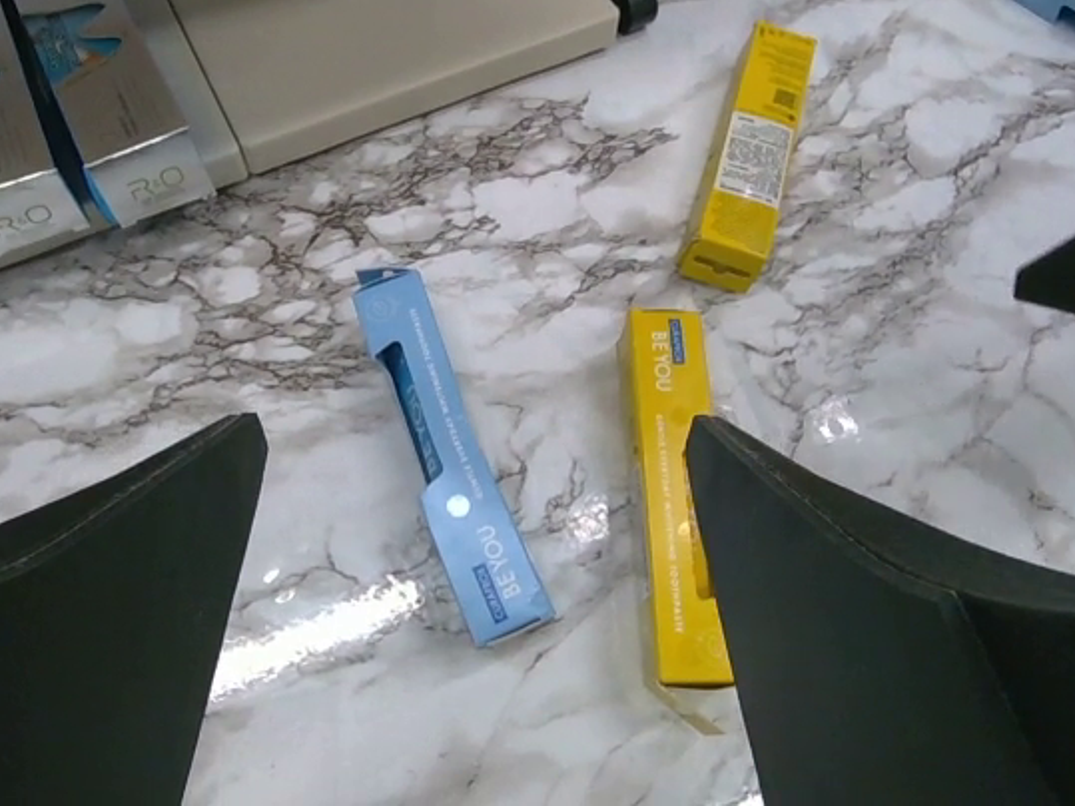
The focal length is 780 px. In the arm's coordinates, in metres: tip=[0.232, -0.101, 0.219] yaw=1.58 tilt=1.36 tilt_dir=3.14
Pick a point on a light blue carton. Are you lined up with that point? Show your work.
Light blue carton: at (501, 595)
Spot straight below the gripper: (452, 593)
Gap right in the image ≈ 0.019 m
Gap up in the image ≈ 0.000 m
Image right, in the arm's axes = (cos(yaw), sin(yaw)) = (cos(1.58), sin(1.58)) = (-0.009, 1.000)
Image up, in the arm's axes = (-sin(yaw), cos(yaw)) = (-1.000, -0.009)
Move = gap right × image right + gap up × image up = 0.019 × (-0.009, 1.000) + 0.000 × (-1.000, -0.009) = (0.000, 0.019) m
Goal = tip + move = (0.232, -0.101) + (0.000, 0.019) = (0.232, -0.082) m
Distance to move = √(0.000² + 0.019²) = 0.019 m
Lined up (within 0.02 m)? 0.019 < 0.02, so yes
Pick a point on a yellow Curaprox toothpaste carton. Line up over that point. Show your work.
Yellow Curaprox toothpaste carton: at (726, 248)
Spot straight below the gripper: (452, 593)
Gap right in the image ≈ 0.129 m
Gap up in the image ≈ 0.165 m
Image right, in the arm's axes = (cos(yaw), sin(yaw)) = (cos(1.58), sin(1.58)) = (-0.009, 1.000)
Image up, in the arm's axes = (-sin(yaw), cos(yaw)) = (-1.000, -0.009)
Move = gap right × image right + gap up × image up = 0.129 × (-0.009, 1.000) + 0.165 × (-1.000, -0.009) = (-0.166, 0.128) m
Goal = tip + move = (0.232, -0.101) + (-0.166, 0.128) = (0.066, 0.027) m
Distance to move = √((-0.166)² + 0.128²) = 0.210 m
Lined up to begin with (within 0.02 m)? 0.210 ≥ 0.02, so no
